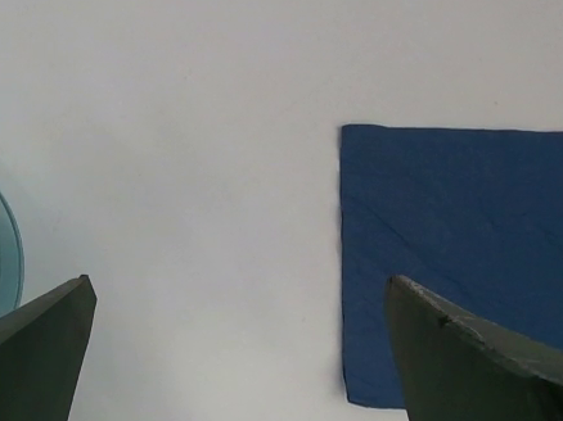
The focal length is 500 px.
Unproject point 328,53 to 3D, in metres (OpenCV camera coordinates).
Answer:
(0.033, -0.113, 0.370)

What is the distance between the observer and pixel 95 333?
0.33 m

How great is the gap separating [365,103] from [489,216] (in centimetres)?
11.9

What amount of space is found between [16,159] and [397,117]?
0.27 m

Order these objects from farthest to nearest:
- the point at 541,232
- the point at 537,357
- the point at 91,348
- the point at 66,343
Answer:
the point at 541,232
the point at 91,348
the point at 66,343
the point at 537,357

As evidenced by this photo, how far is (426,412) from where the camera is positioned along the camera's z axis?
119mm

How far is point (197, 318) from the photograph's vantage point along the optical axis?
0.34 meters

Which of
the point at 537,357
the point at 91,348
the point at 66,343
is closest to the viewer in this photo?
the point at 537,357

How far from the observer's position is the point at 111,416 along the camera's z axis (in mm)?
326

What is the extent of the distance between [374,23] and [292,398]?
27.4 cm

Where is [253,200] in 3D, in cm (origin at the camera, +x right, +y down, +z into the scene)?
(-2.0, -0.6, 35.3)

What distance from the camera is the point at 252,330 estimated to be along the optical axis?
34.2 cm

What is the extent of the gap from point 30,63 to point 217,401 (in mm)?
272

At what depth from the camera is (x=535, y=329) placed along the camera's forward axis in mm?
360

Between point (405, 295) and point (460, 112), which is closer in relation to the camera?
point (405, 295)

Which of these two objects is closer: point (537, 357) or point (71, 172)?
point (537, 357)

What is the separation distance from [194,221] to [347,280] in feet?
0.37

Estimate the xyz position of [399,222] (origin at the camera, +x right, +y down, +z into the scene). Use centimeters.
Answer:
(8.2, 0.9, 35.9)

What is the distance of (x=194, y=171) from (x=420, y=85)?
0.17 meters

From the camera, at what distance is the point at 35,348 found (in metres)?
0.10

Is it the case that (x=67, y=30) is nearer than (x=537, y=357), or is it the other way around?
(x=537, y=357)

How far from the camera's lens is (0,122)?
0.34 metres

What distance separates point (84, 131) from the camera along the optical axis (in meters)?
0.35
